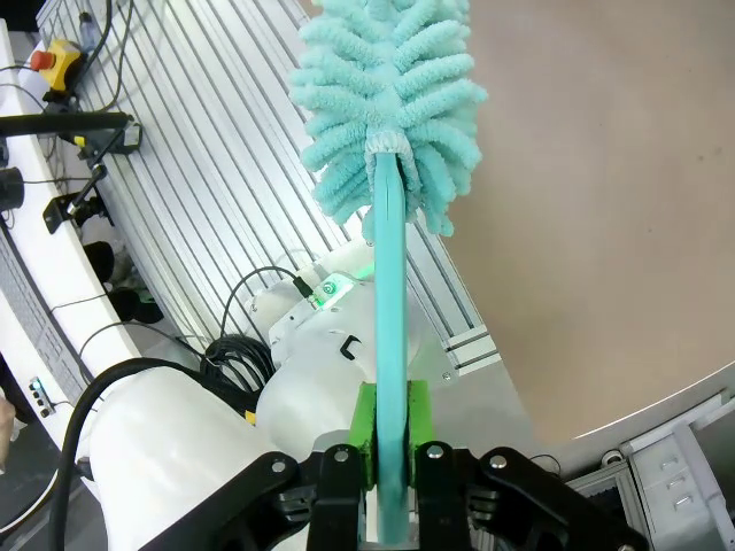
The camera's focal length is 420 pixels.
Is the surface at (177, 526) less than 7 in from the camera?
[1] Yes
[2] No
1
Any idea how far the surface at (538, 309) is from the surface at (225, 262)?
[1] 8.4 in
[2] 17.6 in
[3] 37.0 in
2
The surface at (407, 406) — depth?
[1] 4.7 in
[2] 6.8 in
1
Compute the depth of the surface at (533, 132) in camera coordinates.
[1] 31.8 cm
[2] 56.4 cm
1
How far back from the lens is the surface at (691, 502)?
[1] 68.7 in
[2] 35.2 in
2
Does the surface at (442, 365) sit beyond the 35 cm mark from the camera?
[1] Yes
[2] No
1
